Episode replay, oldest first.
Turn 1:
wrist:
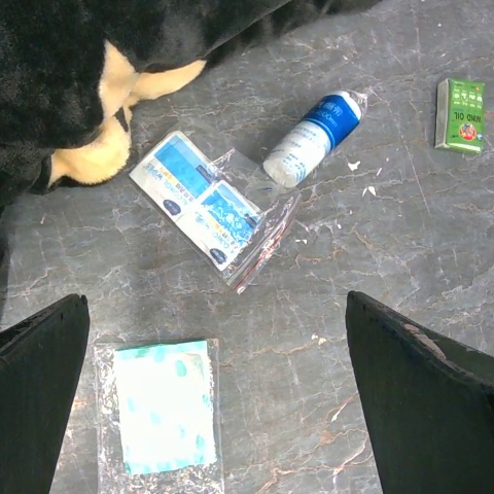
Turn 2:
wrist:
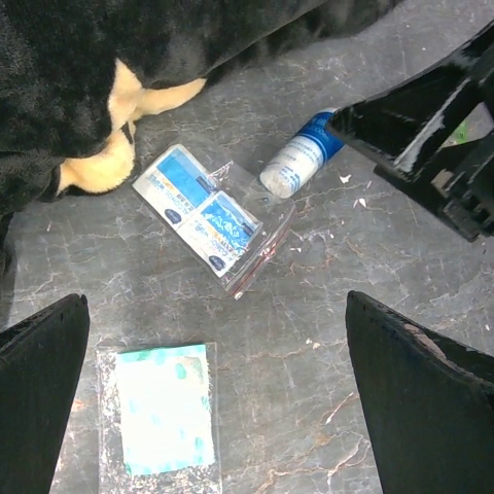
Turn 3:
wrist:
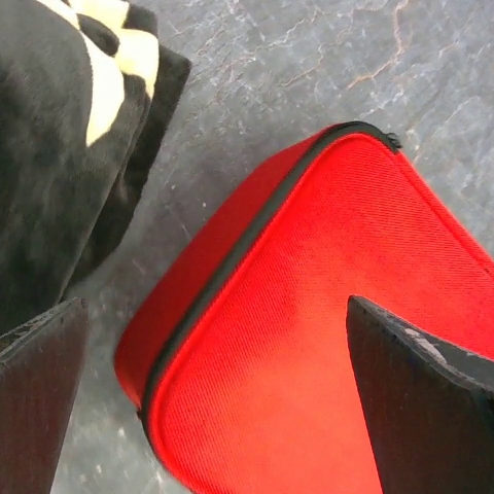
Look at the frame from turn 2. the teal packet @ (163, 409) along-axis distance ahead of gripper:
1.4 inches
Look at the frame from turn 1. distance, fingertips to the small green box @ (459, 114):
12.4 inches
